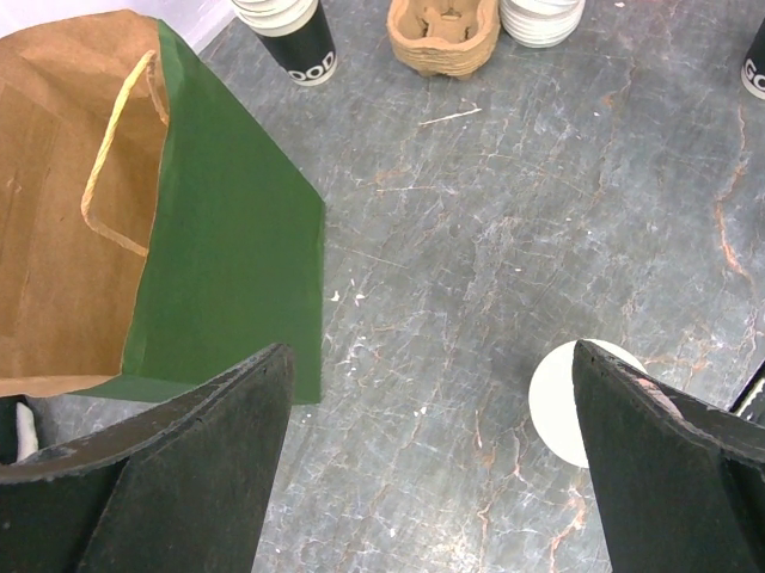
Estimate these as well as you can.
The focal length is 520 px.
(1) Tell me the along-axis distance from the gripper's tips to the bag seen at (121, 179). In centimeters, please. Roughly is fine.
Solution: The forward offset of the bag seen at (121, 179) from the gripper's fingertips along the tool axis is 25 centimeters.
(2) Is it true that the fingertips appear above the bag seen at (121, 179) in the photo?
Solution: No.
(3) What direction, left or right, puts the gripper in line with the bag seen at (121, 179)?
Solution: With respect to the fingers, the bag seen at (121, 179) is located on the left.
